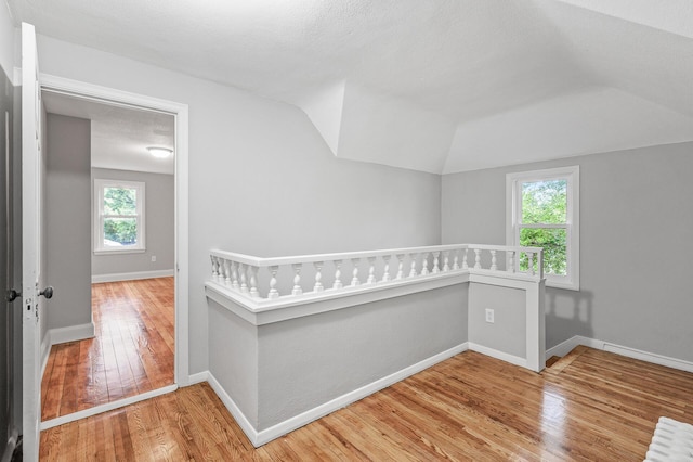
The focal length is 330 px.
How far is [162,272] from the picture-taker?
7273mm

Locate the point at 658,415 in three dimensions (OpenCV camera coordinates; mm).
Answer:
(2113, 1249, 2242)

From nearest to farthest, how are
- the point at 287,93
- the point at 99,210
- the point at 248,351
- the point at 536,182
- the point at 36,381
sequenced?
1. the point at 36,381
2. the point at 248,351
3. the point at 287,93
4. the point at 536,182
5. the point at 99,210

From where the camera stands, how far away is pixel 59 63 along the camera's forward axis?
2109 mm

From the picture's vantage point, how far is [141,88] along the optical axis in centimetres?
239

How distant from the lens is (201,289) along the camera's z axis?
2.63 meters

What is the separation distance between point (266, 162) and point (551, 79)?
2.46m

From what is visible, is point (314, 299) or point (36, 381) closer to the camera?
point (36, 381)

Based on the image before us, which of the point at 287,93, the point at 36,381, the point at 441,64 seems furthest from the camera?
the point at 287,93

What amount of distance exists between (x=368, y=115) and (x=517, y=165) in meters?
2.07

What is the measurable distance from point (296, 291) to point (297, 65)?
1.65m

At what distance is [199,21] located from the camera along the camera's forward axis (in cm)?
192

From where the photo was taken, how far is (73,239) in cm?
345

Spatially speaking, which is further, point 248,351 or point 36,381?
point 248,351

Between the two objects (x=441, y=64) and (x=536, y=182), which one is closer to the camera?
(x=441, y=64)

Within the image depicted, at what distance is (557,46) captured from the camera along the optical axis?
2160 mm

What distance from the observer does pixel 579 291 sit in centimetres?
362

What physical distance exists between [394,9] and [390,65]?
2.08 ft

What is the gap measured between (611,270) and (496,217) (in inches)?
50.9

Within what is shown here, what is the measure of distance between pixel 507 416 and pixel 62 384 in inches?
129

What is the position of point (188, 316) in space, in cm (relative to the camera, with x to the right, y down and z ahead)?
(-122, 66, 258)

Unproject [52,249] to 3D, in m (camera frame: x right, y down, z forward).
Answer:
(-2.96, 0.19, 3.34)

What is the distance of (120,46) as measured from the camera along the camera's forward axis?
2180 millimetres
